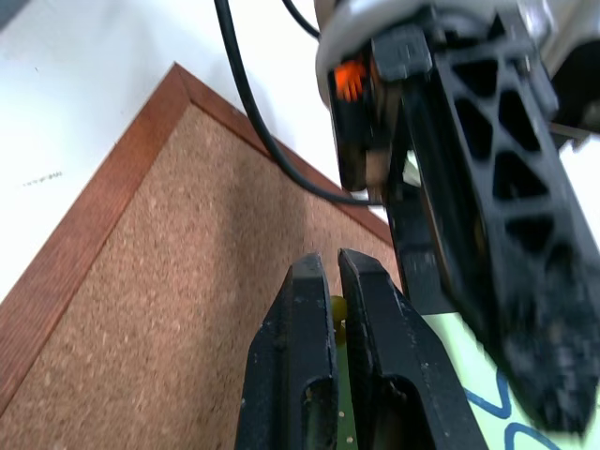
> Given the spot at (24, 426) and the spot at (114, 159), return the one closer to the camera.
The spot at (24, 426), by the look of it.
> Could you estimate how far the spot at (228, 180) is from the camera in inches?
The camera is 7.6 in from the spot at (228, 180).
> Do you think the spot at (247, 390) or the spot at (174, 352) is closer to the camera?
That would be the spot at (247, 390).
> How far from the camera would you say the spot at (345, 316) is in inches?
Roughly 3.2 in.
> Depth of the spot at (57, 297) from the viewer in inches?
Approximately 4.9 in.
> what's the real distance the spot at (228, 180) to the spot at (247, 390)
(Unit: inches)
About 5.7 in apart.
